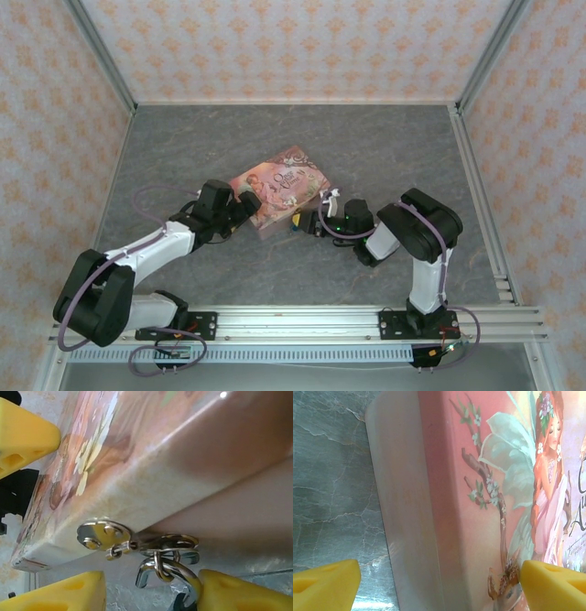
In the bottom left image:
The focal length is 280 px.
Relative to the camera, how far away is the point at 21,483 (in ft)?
0.844

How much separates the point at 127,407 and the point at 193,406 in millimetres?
29

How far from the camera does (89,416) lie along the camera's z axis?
111 millimetres

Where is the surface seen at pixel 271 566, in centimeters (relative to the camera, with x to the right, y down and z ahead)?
(4.6, 2.4, 10.5)

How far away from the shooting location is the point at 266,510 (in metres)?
0.063

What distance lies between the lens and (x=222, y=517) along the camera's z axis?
6.8 centimetres

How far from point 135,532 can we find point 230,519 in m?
0.025

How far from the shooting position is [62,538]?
0.301 feet

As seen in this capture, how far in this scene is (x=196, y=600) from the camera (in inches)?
3.66

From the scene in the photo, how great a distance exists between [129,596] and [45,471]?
0.108m

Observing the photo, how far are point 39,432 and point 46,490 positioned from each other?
3.8 cm

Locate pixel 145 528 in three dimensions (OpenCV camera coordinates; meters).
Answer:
(0.000, 0.007, 0.072)

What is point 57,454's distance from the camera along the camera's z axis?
0.516ft

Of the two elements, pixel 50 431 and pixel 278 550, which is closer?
pixel 278 550

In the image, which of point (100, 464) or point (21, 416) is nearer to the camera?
point (100, 464)

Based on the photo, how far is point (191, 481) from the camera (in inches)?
2.03

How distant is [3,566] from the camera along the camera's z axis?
681mm

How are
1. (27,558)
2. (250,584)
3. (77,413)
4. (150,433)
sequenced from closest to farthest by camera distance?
(150,433) < (250,584) < (27,558) < (77,413)

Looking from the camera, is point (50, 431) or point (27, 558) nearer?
point (27, 558)

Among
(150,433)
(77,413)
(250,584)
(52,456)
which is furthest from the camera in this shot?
(52,456)

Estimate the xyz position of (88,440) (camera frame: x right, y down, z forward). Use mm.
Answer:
(-20, -21, 95)

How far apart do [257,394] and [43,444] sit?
143 mm

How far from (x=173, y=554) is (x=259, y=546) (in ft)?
0.086
